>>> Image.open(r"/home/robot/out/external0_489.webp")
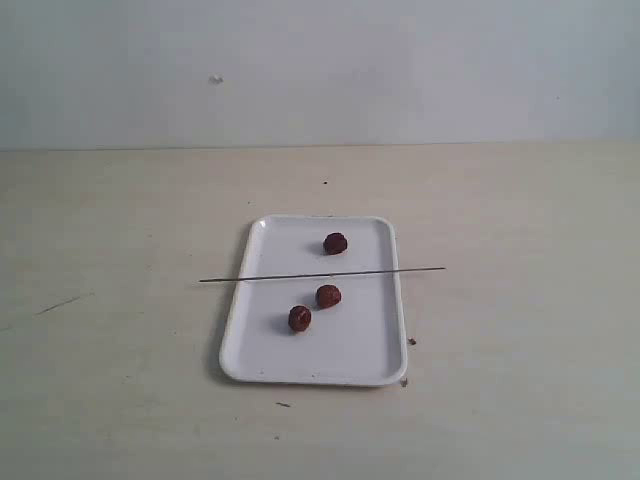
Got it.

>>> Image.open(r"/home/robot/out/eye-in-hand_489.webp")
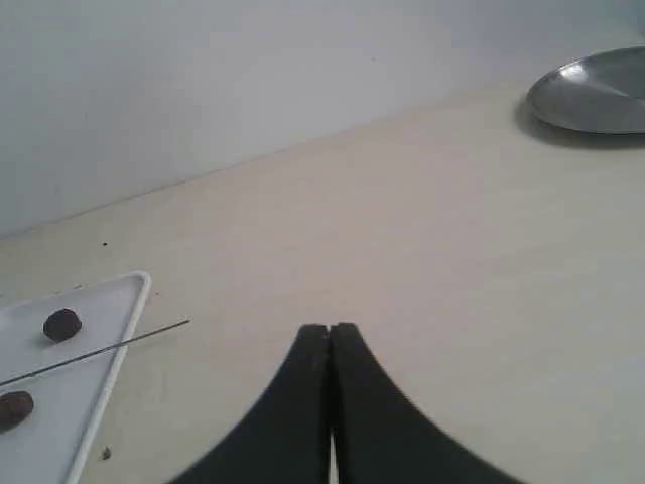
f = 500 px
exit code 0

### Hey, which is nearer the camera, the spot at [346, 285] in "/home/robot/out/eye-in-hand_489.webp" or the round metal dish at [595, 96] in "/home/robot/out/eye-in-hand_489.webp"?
The spot at [346, 285] in "/home/robot/out/eye-in-hand_489.webp".

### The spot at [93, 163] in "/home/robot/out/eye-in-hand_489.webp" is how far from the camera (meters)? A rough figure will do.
Approximately 0.68 metres.

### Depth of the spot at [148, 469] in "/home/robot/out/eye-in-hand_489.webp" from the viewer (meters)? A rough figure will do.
Approximately 0.31 metres.

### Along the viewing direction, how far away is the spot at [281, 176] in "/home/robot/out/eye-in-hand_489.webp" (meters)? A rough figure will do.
Approximately 0.60 metres.

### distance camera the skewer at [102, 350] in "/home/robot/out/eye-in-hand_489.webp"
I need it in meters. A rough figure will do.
Approximately 0.41 metres.

